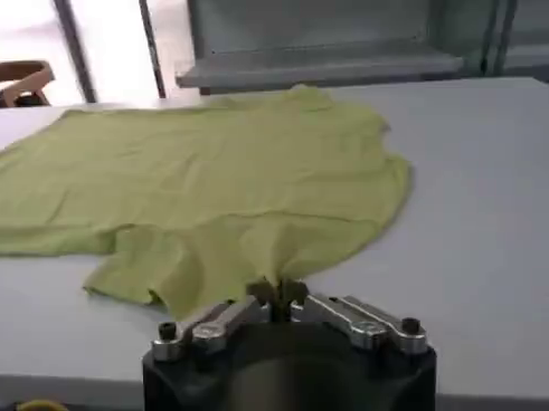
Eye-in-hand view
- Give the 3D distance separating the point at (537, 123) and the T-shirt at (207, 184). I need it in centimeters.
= 39.8
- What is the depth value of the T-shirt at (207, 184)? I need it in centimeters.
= 36.7
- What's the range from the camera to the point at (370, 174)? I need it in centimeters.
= 35.9
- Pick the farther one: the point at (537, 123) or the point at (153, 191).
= point at (537, 123)
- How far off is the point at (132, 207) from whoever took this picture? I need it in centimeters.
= 33.9
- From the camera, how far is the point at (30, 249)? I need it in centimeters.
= 28.9
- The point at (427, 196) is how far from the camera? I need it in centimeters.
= 31.8
